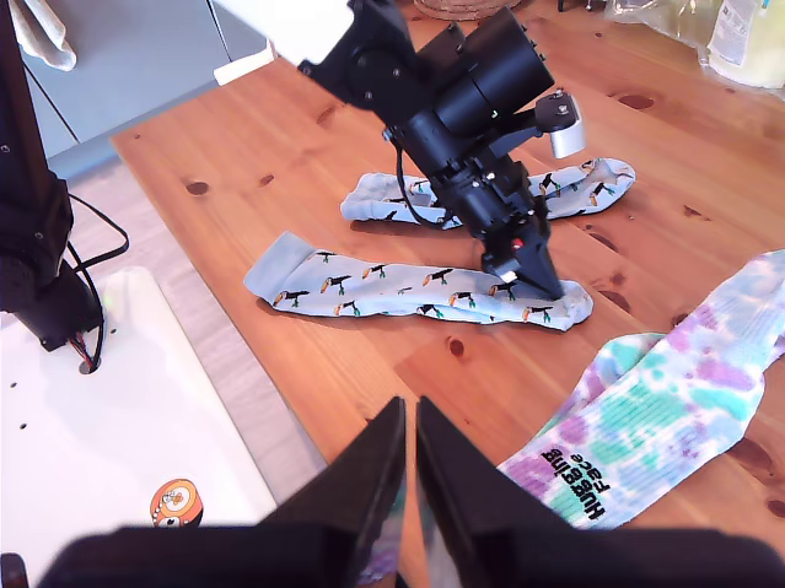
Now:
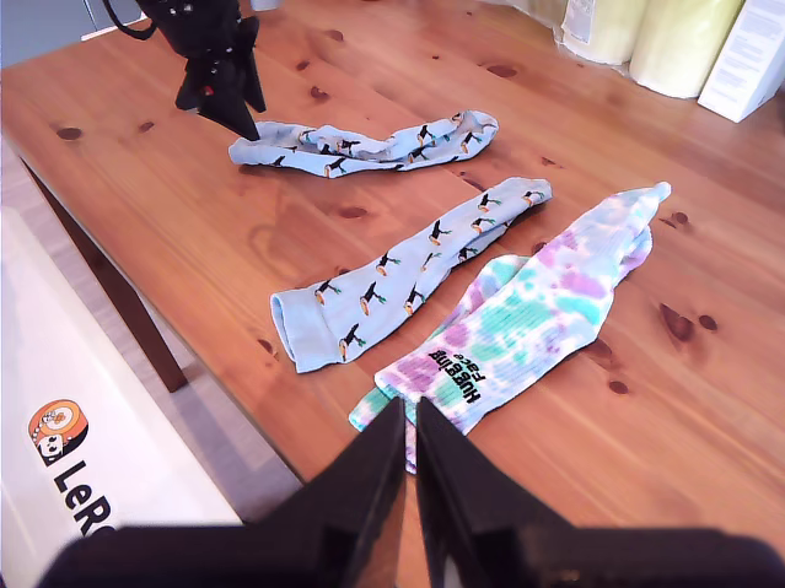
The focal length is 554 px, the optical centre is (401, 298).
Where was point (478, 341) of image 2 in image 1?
[599, 439]
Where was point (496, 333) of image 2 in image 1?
[621, 429]
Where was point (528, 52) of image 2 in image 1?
[667, 76]
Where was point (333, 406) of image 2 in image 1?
hidden
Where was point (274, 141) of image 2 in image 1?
[383, 194]
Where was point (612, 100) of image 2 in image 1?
[770, 132]
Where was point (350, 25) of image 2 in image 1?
hidden
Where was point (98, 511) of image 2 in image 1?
out of view
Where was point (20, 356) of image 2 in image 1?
[146, 427]
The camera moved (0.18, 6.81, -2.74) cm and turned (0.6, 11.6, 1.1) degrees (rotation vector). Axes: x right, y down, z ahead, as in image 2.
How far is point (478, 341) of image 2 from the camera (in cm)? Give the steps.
Match in image 1: (599, 439)
Lens distortion: small
Without the rotation = (599, 439) rotated by (-0.6, -11.6, -1.1) degrees = (482, 435)
Disparity in y = 435 − 341 = 94 px
Pixels from centre = 435 − 298 = 137 px
Depth = (focal length × move down − pixels from centre × move ahead) ÷ disparity = (554 × 6.81 − 137 × (-2.74)) ÷ 94 = (3772.74 − (-375.38)) ÷ 94 = 4148.12 ÷ 94 = 44.1 cm
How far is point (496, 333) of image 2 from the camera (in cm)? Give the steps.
Match in image 1: (621, 429)
Lens distortion: small
Without the rotation = (621, 429) rotated by (-0.6, -11.6, -1.1) degrees = (502, 425)
Disparity in y = 425 − 333 = 92 px
Pixels from centre = 425 − 298 = 127 px
Depth = (focal length × move down − pixels from centre × move ahead) ÷ disparity = (554 × 6.81 − 127 × (-2.74)) ÷ 92 = (3772.74 − (-347.98)) ÷ 92 = 4120.72 ÷ 92 = 44.8 cm
